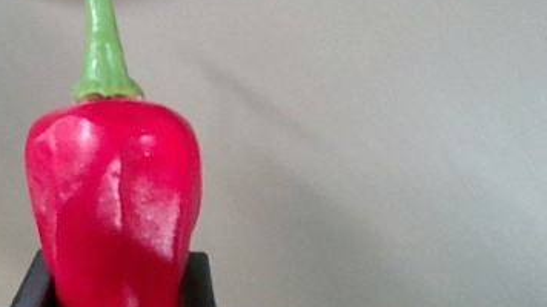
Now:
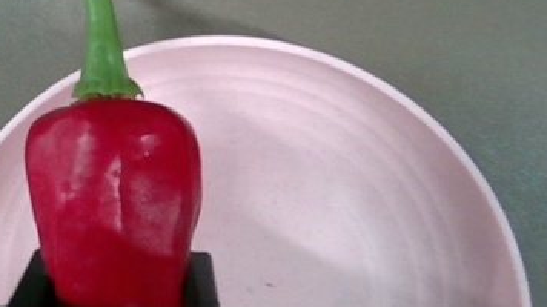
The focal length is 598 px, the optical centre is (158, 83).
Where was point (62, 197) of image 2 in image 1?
moved
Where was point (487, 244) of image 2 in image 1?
out of view
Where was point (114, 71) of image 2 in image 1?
moved
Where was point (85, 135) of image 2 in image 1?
moved
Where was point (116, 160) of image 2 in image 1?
moved
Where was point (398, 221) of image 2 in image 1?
out of view
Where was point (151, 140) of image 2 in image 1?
moved
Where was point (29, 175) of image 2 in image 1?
moved
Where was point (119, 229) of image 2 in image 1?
moved
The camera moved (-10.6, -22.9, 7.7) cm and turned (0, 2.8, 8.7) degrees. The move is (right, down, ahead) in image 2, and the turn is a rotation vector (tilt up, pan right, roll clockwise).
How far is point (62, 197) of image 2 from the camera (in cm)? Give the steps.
Match in image 1: it moved, so can't triangulate
Depth ≈ 13.0 cm
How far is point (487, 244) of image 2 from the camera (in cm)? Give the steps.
Match in image 1: out of view, so can't triangulate
Depth ≈ 18.8 cm
